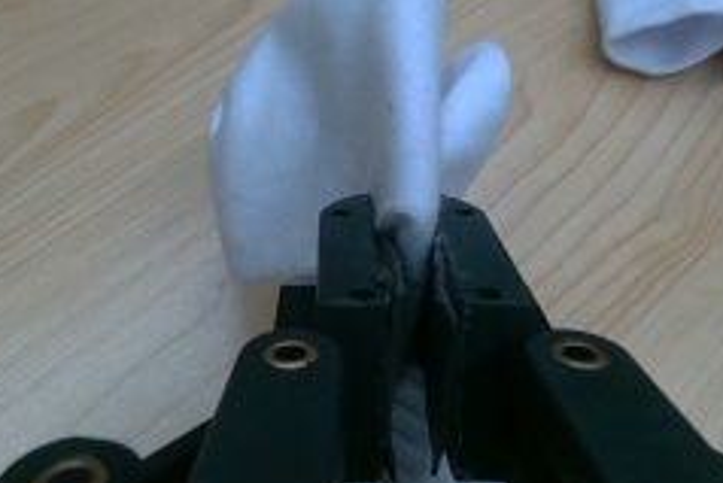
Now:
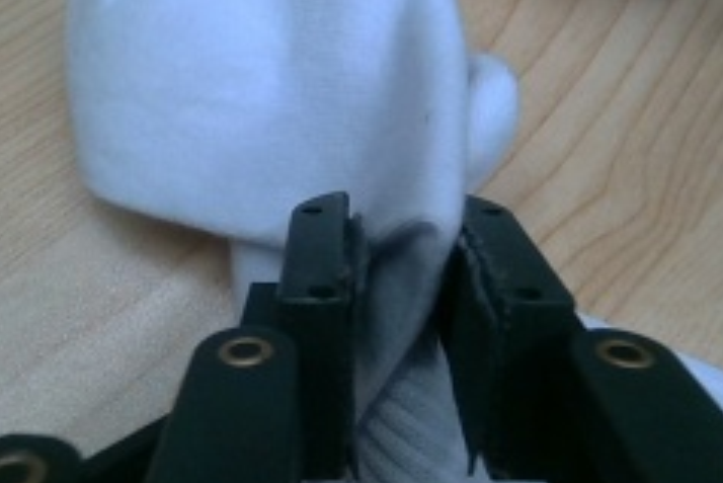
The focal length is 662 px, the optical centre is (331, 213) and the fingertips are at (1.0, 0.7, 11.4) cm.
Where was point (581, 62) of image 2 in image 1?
[642, 132]
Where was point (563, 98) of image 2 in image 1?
[630, 156]
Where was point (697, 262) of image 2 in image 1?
[720, 266]
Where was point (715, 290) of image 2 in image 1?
out of view
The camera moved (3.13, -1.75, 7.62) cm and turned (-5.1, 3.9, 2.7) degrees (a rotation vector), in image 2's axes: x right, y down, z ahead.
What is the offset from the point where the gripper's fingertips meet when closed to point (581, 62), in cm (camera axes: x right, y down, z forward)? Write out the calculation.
Same point in image 1: (642, 132)
Lens distortion: small
Corrected for the turn = (642, 132) rotated by (5.1, -3.9, -2.7) degrees = (588, 61)
Shift in x = 588 − 581 = 7 px, too small to triangulate
Estimated depth ≈ 15.5 cm
Right of the camera = (x − centre x) × depth / focal length = (581 − 331) × 15.5 / 662 = 5.9 cm
Down from the camera = (y − centre y) × depth / focal length = (62 − 213) × 15.5 / 662 = -3.5 cm
From the fingertips = (right, down, depth) − fingertips = (5.9, -3.5, 15.5) − (1.0, 0.7, 11.4) = (4.9, -4.2, 4.1) cm
Would closing now pinch that exact spot? no
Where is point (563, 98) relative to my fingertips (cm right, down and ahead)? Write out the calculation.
Same point in image 1: (630, 156)
Lens distortion: small, but the shift is too small to rely on once the turn is undone
Estimated depth ≈ 15.0 cm
Right of the camera = (x − centre x) × depth / focal length = (563 − 331) × 15.0 / 662 = 5.3 cm
Down from the camera = (y − centre y) × depth / focal length = (98 − 213) × 15.0 / 662 = -2.6 cm
From the fingertips = (right, down, depth) − fingertips = (5.3, -2.6, 15.0) − (1.0, 0.7, 11.4) = (4.3, -3.3, 3.6) cm
Would closing now pinch that exact spot? no
